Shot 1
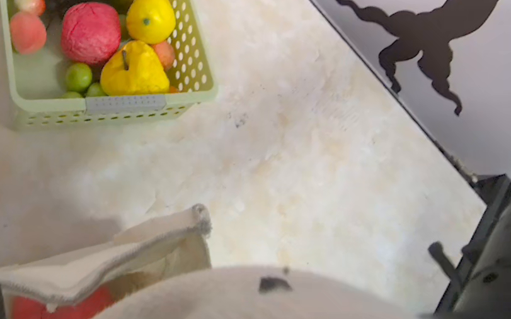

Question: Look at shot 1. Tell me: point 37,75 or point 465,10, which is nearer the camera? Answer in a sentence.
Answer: When point 37,75 and point 465,10 are compared by distance to the camera, the closer is point 37,75.

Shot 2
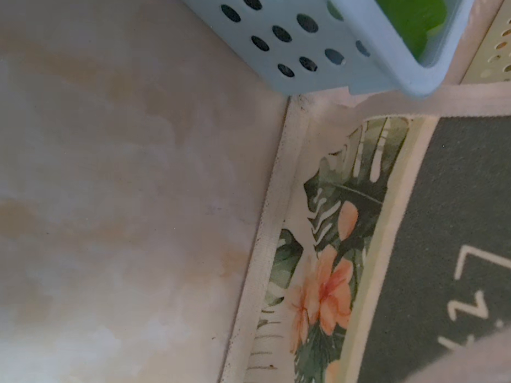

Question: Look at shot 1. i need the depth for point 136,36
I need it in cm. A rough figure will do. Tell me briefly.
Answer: The photo places point 136,36 at a depth of 42 centimetres.

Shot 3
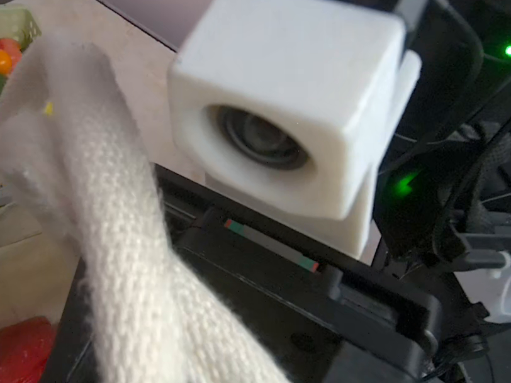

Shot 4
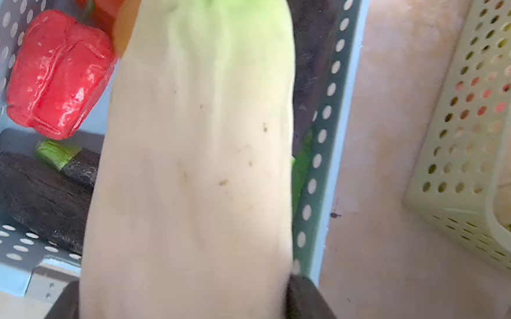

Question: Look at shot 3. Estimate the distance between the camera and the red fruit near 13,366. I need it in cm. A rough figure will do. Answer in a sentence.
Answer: Measured from the camera, the red fruit near 13,366 is 30 centimetres away.

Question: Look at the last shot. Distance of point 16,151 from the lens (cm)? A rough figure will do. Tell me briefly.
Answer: The distance between the lens and point 16,151 is 25 centimetres.

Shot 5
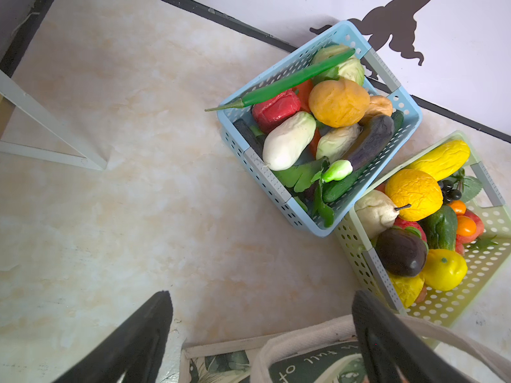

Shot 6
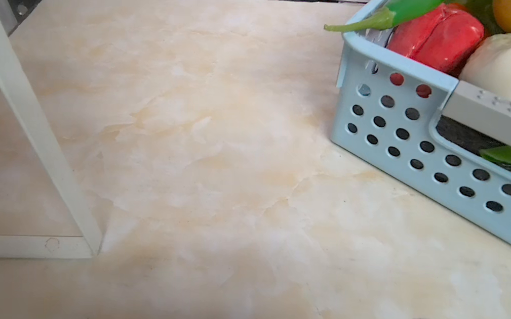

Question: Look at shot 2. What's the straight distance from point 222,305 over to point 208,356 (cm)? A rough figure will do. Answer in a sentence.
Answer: Point 208,356 lies at a distance from point 222,305 of about 2 centimetres.

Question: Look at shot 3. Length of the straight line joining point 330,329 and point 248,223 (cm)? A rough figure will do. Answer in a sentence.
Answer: The direct distance between point 330,329 and point 248,223 works out to 4 centimetres.

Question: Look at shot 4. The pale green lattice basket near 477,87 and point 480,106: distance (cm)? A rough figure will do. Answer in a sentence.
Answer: Taking depth into account, the pale green lattice basket near 477,87 and point 480,106 are 2 centimetres apart.

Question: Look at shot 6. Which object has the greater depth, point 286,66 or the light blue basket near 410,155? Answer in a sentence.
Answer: Of the pair point 286,66 and the light blue basket near 410,155, the one farther out is point 286,66.

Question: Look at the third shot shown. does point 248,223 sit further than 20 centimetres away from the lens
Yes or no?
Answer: No

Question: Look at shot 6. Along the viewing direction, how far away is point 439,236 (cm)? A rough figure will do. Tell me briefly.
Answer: Point 439,236 appears at a camera distance of 21 centimetres.

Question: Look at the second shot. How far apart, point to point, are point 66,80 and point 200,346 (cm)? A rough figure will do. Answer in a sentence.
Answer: The vector from point 66,80 to point 200,346 has a length of 11 centimetres.

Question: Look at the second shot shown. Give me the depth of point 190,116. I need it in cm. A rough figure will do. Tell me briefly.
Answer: The depth at point 190,116 is 16 centimetres.

